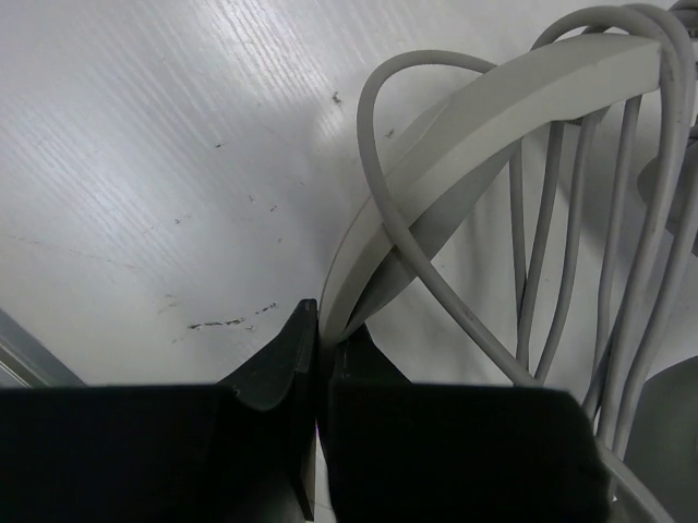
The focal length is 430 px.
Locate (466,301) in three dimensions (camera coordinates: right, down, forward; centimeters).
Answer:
(5.6, 1.7, 20.6)

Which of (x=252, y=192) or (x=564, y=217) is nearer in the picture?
(x=252, y=192)

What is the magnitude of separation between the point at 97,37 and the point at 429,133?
0.429 feet

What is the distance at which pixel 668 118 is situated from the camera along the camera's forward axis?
84 mm

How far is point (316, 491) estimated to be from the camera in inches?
8.76

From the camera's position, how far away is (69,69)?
15.1cm

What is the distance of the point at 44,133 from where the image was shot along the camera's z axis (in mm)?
156

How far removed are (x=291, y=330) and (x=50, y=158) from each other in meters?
0.120

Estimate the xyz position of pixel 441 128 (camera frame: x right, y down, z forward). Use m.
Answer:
(0.020, -0.030, 0.092)

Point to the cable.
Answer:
[433, 275]

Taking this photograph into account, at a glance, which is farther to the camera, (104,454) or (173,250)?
(173,250)

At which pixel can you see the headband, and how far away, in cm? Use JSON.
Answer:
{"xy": [491, 121], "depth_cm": 8.5}

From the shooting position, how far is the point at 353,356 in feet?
0.315

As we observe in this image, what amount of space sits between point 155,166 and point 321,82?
7.2 centimetres

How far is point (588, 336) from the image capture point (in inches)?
8.82

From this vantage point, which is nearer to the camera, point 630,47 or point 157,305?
point 630,47

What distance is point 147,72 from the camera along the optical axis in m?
0.156

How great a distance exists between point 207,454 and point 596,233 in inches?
8.48

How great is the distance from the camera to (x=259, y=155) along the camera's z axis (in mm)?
171
